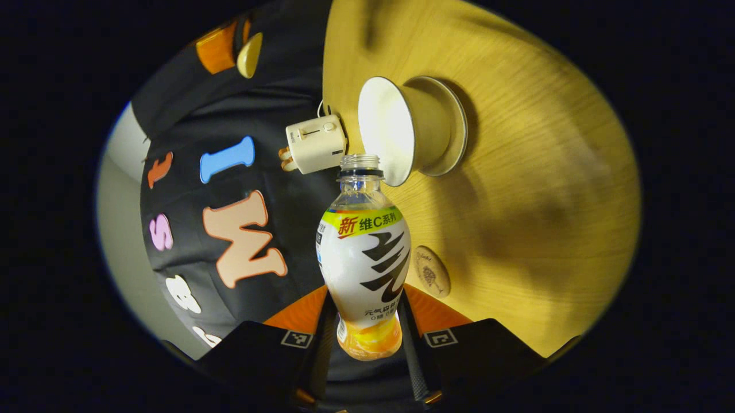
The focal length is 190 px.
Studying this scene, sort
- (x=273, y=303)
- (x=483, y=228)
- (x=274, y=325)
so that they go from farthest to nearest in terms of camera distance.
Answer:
(x=273, y=303), (x=483, y=228), (x=274, y=325)

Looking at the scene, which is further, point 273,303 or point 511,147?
point 273,303

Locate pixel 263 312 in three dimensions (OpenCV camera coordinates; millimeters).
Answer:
(-433, 492, 568)

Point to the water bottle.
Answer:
(363, 252)

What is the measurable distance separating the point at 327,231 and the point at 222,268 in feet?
2.635

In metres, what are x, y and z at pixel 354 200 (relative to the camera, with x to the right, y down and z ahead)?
(-0.007, -0.006, 0.102)

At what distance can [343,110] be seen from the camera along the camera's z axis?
1.396ft

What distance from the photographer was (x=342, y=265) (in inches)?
3.45

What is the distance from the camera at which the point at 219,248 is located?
589 mm

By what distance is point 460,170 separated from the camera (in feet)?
0.453

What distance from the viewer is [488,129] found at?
93 mm

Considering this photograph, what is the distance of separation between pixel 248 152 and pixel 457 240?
2.883 ft

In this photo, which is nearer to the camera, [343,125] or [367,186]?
[367,186]

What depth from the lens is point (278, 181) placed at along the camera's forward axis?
69.2 centimetres

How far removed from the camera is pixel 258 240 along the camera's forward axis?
2.069 feet

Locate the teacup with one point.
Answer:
(402, 129)

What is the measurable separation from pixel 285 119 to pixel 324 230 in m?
0.917

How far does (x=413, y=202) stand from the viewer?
24.1 cm

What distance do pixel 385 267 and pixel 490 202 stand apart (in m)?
0.099
